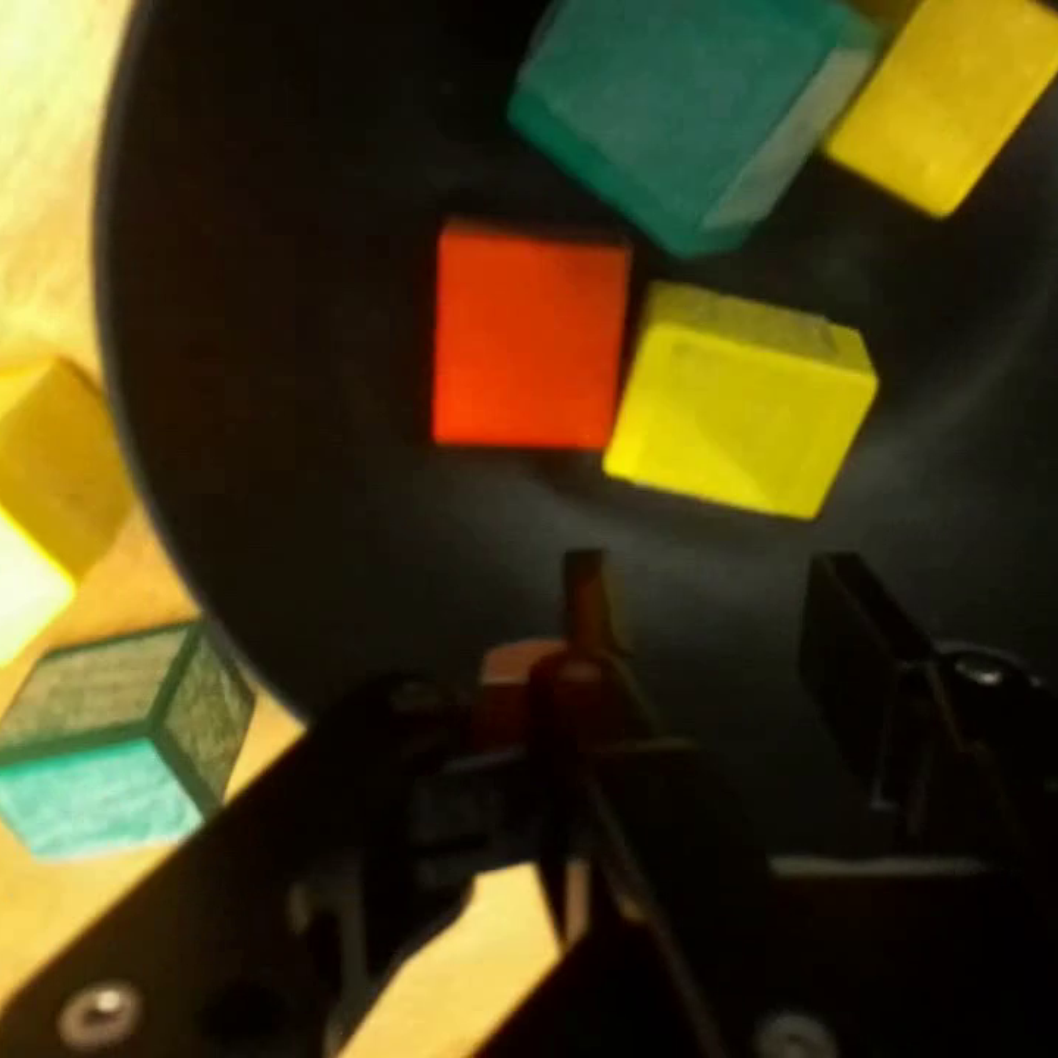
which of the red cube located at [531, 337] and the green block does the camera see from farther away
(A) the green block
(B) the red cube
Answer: (B)
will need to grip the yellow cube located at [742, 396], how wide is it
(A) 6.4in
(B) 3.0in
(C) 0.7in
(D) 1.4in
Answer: (D)
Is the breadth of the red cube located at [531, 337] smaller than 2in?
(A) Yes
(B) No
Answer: (A)
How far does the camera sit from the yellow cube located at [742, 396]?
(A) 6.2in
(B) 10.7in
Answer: (A)
